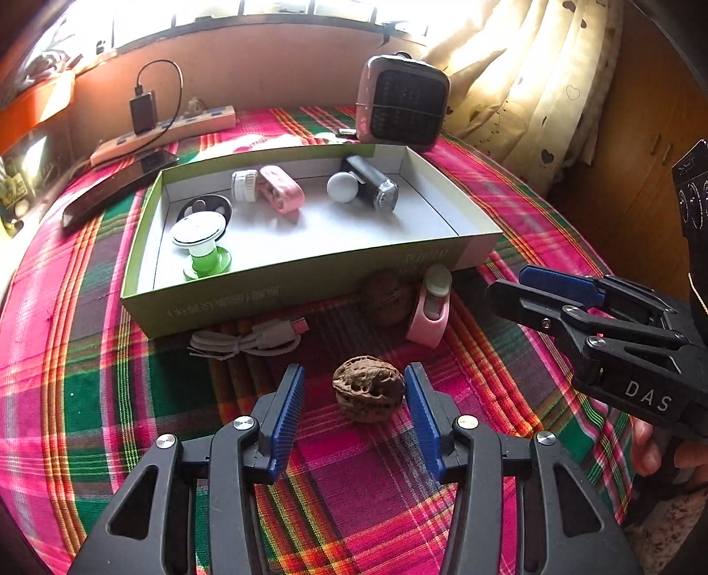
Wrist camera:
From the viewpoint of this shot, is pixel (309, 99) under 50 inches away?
Yes
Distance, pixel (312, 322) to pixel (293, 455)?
Approx. 7.2 centimetres
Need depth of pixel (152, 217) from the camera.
Approx. 15.0 centimetres
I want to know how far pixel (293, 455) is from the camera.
Approx. 10.6 centimetres
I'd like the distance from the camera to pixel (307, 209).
Approx. 21.0 centimetres
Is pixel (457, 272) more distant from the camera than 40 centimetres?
No
